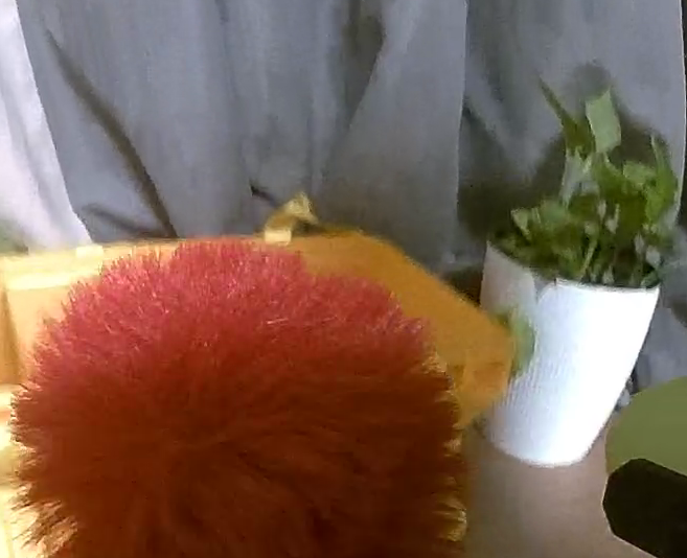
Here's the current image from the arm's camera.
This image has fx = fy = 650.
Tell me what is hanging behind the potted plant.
A grey curtain

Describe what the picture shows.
A fluffy red object is close to the camera in front of a yellow-orange item, with a potted green plant to the right and a grey curtain behind.

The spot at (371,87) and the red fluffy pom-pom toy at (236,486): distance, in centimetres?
40.2

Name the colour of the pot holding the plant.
White

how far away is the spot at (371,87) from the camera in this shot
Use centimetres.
44.2

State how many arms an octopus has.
An octopus has eight arms.

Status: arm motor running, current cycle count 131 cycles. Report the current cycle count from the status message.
The current cycle count is 131 cycles.

